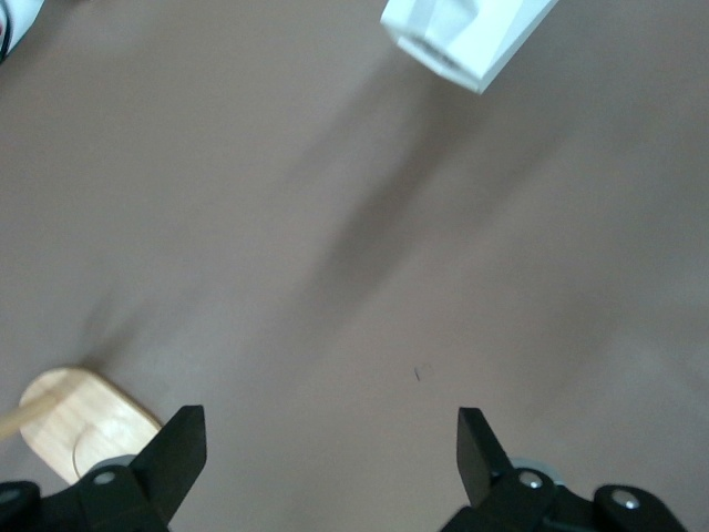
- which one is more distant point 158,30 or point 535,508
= point 158,30
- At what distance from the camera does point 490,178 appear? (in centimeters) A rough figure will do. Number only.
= 58
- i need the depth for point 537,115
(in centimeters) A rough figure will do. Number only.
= 57
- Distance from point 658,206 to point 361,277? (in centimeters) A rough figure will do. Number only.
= 42
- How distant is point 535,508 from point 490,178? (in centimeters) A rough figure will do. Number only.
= 53
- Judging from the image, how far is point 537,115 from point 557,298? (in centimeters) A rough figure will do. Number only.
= 25
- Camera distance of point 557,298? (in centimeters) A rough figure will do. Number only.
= 59
